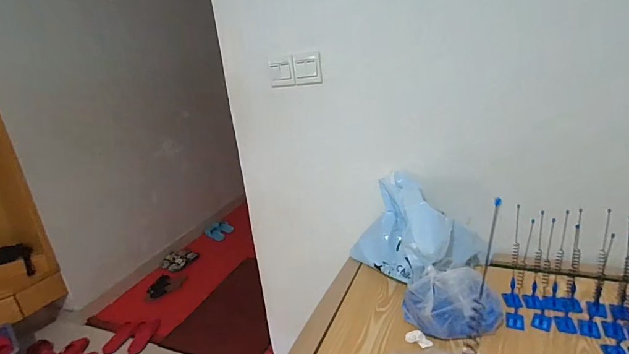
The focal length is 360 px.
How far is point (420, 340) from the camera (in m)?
0.725
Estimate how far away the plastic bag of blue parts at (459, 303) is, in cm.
76.7
